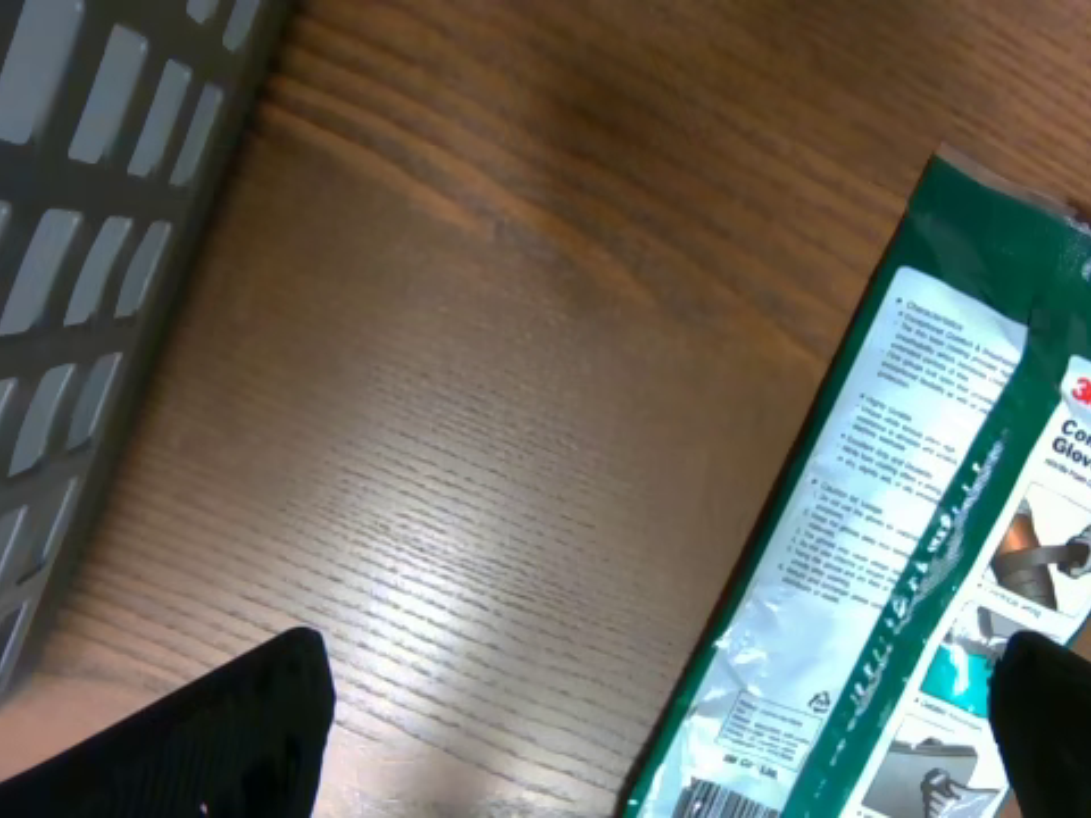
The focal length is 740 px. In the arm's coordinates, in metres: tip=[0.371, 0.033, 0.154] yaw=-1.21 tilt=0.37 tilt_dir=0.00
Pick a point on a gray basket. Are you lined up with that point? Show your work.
Gray basket: pixel (87, 92)
Spot straight below the gripper: (587, 457)
Gap right in the image ≈ -0.098 m
Gap up in the image ≈ 0.086 m
Image right, in the arm's axes = (cos(yaw), sin(yaw)) = (cos(-1.21), sin(-1.21)) = (0.353, -0.936)
Image up, in the arm's axes = (-sin(yaw), cos(yaw)) = (0.936, 0.353)
Move = gap right * image right + gap up * image up = -0.098 * (0.353, -0.936) + 0.086 * (0.936, 0.353) = (0.046, 0.122) m
Target = tip + move = (0.371, 0.033) + (0.046, 0.122) = (0.417, 0.155) m
Distance to move = sqrt(0.046^2 + 0.122^2) = 0.130 m
Lined up (within 0.02 m)? 0.130 >= 0.02, so no
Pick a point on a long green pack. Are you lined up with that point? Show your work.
Long green pack: pixel (1037, 362)
Spot straight below the gripper: (587, 457)
Gap right in the image ≈ 0.153 m
Gap up in the image ≈ 0.034 m
Image right, in the arm's axes = (cos(yaw), sin(yaw)) = (cos(-1.21), sin(-1.21)) = (0.353, -0.936)
Image up, in the arm's axes = (-sin(yaw), cos(yaw)) = (0.936, 0.353)
Move = gap right * image right + gap up * image up = 0.153 * (0.353, -0.936) + 0.034 * (0.936, 0.353) = (0.086, -0.131) m
Target = tip + move = (0.371, 0.033) + (0.086, -0.131) = (0.457, -0.098) m
Distance to move = sqrt(0.086^2 + (-0.131)^2) = 0.157 m
Lined up (within 0.02 m)? 0.157 >= 0.02, so no
